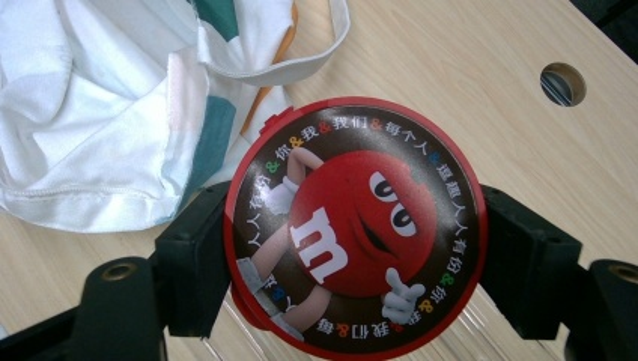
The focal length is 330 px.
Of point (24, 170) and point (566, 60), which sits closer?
point (24, 170)

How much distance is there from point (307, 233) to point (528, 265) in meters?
0.047

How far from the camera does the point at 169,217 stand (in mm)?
211

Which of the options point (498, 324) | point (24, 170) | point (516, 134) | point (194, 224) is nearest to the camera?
point (194, 224)

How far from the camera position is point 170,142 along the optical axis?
0.236 meters

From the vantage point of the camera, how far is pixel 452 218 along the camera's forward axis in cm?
7.8

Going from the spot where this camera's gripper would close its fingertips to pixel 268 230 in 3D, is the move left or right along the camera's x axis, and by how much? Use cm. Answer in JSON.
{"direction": "left", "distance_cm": 2.0}

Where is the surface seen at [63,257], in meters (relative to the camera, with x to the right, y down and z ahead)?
(-0.202, 0.062, 0.257)

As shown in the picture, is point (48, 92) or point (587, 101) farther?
point (587, 101)

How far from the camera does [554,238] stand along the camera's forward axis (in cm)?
6.6

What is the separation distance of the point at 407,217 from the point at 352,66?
10.43 inches

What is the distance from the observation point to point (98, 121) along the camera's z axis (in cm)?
25.2

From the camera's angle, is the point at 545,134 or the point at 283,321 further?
the point at 545,134

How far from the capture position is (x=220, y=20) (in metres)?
0.241

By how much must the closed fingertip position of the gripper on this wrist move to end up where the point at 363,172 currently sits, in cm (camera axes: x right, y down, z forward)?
(0.2, -0.8, -3.5)

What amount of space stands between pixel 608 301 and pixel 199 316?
7.4 cm

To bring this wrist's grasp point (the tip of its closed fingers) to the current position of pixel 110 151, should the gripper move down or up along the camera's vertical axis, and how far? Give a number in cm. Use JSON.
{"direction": "up", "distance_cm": 2.6}

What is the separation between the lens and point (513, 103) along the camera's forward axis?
1.055 ft

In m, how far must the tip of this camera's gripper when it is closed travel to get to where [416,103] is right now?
0.231

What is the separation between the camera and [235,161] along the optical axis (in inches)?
10.29

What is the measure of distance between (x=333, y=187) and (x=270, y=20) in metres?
0.214

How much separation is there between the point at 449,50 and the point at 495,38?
2.17 inches

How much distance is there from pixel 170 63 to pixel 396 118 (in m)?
0.222

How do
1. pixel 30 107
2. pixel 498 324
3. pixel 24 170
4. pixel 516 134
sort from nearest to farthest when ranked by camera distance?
pixel 24 170
pixel 30 107
pixel 498 324
pixel 516 134

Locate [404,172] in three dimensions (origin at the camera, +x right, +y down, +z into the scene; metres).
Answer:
(0.020, -0.002, 0.078)

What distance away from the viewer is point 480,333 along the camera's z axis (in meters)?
0.272

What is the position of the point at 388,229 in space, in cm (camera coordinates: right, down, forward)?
(1.7, 1.2, 7.7)
